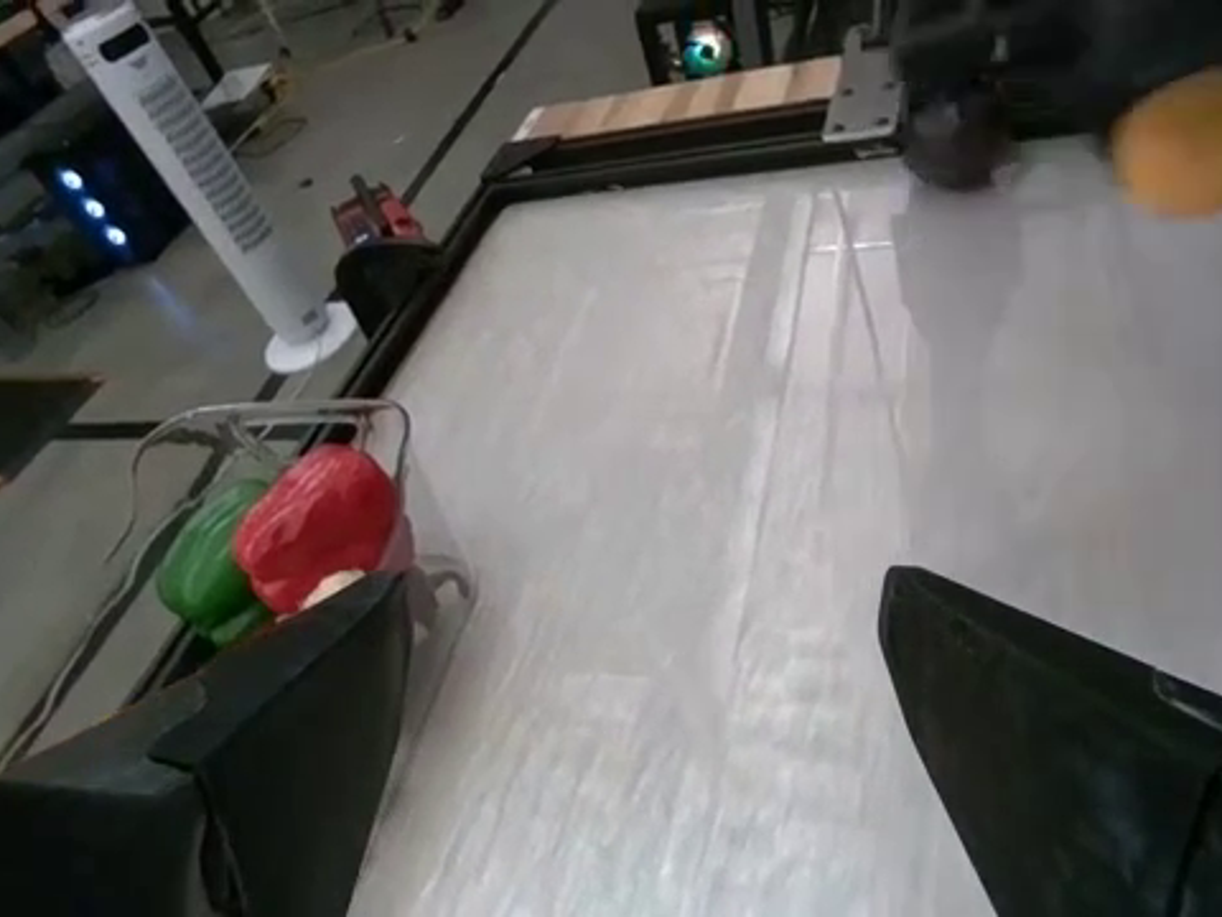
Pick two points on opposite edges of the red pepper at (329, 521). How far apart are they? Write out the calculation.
Real size ≈ 8.0 cm
Edge pixels: (253, 590), (384, 472)
Apparent size = √((384 - 253)² + (590 - 472)²) = 176 px
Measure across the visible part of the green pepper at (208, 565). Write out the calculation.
Real size ≈ 7.1 cm
Edge pixels: (201, 632), (217, 493)
Apparent size = √((217 - 201)² + (632 - 493)²) = 140 px
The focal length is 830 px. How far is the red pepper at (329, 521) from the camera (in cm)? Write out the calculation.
Depth = focal length × real size / apparent size = 830 × 8.0 / 176 = 37.7 cm
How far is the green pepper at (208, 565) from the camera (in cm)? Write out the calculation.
Depth = focal length × real size / apparent size = 830 × 7.1 / 140 = 42.1 cm
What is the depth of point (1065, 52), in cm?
28.1
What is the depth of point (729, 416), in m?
0.462
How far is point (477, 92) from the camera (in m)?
3.604
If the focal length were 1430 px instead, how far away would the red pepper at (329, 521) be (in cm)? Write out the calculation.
Depth = focal length × real size / apparent size = 1430 × 8.0 / 176 = 65.0 cm
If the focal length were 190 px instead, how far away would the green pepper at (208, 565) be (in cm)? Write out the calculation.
Depth = focal length × real size / apparent size = 190 × 7.1 / 140 = 9.6 cm
